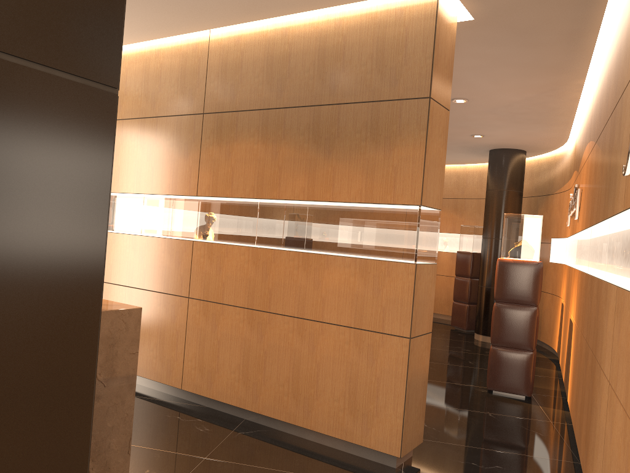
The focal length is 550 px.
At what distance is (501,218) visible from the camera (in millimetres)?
9260

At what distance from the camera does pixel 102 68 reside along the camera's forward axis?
2.96ft

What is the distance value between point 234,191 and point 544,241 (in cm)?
667

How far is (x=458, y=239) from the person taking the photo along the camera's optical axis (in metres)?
11.6

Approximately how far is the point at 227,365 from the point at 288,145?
1919 mm

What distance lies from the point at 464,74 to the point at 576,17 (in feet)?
5.17

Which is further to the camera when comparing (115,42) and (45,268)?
(115,42)

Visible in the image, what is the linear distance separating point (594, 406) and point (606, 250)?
99cm

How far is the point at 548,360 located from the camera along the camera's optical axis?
8.15 metres

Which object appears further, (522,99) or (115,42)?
(522,99)

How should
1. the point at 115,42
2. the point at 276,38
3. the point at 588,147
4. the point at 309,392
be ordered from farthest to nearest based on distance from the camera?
the point at 588,147
the point at 276,38
the point at 309,392
the point at 115,42

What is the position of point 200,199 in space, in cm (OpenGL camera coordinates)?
(-103, 33, -490)

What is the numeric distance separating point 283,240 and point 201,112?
4.90 ft

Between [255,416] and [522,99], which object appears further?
[522,99]

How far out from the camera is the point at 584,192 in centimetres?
559

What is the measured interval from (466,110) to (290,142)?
3.40 meters

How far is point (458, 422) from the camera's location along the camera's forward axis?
4.94 meters

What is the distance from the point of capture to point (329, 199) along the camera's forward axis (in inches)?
164

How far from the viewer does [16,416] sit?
82cm

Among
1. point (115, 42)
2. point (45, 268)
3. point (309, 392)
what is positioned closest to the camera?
point (45, 268)

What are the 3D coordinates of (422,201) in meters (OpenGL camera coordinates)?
(0.75, 0.24, -3.77)

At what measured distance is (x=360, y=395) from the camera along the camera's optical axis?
395 centimetres

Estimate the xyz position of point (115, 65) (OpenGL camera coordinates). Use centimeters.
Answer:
(-34, 29, -92)
